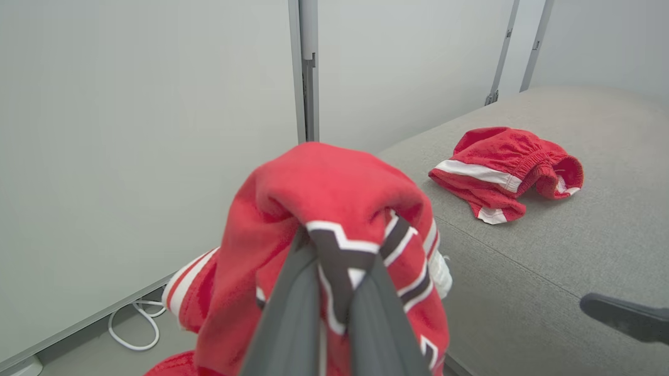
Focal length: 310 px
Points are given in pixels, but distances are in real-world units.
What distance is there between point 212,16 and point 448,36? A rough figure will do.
80 cm.

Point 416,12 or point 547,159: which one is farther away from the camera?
Point 416,12.

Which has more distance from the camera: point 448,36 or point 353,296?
Point 448,36.

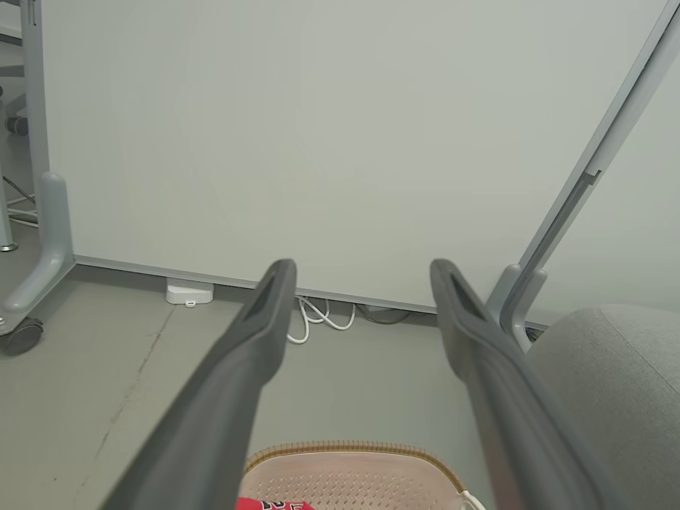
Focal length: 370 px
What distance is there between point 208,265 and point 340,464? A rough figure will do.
48 cm.

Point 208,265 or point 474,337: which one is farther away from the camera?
Point 208,265.

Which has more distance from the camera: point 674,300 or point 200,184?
Point 674,300.

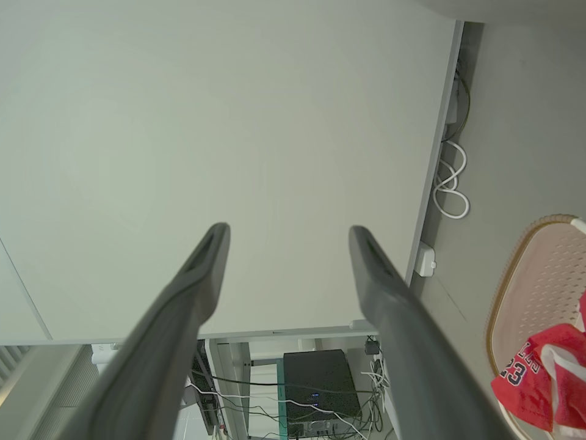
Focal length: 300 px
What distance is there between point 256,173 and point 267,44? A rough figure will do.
28 cm.

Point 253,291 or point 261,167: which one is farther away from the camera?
Point 253,291.

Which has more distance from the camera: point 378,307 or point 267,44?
Point 267,44.

